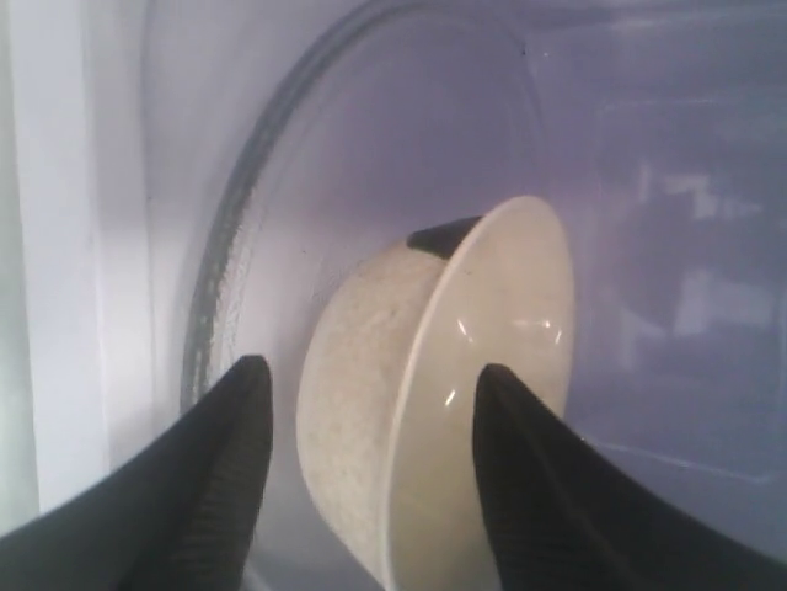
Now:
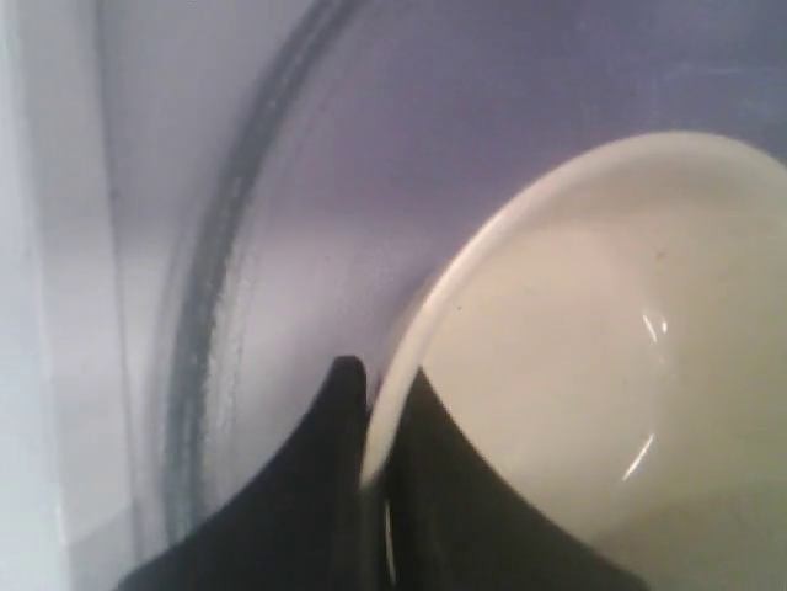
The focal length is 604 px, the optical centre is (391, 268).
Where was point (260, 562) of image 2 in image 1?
on the gripper
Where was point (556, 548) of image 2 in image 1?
on the gripper
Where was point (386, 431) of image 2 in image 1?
moved
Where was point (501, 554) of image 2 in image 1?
on the gripper
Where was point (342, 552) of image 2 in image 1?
on the gripper
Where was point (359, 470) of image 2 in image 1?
on the gripper
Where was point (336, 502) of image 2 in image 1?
on the gripper
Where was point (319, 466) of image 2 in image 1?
on the gripper
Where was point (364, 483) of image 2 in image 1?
on the gripper
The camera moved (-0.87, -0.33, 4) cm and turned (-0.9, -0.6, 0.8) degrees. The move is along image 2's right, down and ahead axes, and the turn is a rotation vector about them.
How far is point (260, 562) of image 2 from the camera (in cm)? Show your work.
Match in image 1: it moves with the camera, so can't triangulate
Estimated depth ≈ 6.1 cm
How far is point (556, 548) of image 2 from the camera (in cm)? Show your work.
Match in image 1: it moves with the camera, so can't triangulate
Estimated depth ≈ 6.8 cm
